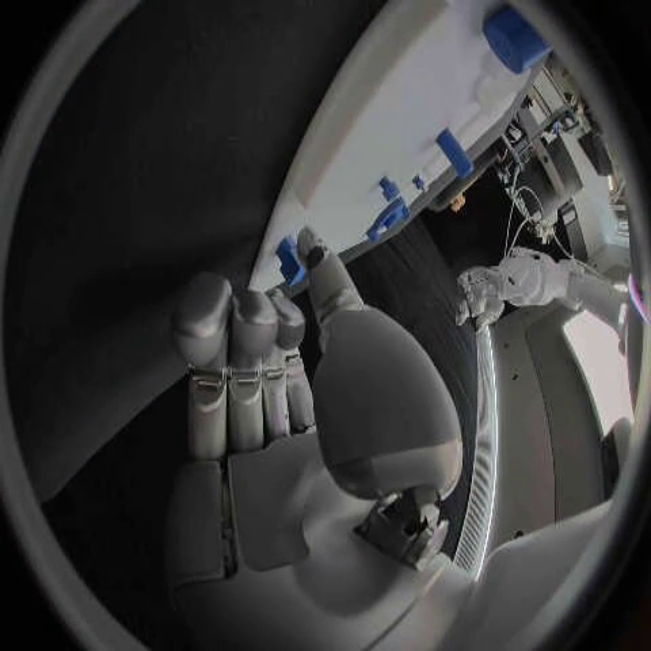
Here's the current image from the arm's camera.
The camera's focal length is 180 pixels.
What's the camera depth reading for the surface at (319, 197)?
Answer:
0.094 m
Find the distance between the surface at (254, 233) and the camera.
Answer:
0.115 m
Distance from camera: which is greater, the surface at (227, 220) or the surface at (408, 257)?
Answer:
the surface at (408, 257)
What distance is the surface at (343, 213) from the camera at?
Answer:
0.166 m
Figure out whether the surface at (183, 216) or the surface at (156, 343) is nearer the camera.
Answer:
the surface at (183, 216)
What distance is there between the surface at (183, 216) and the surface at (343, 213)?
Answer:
0.141 m
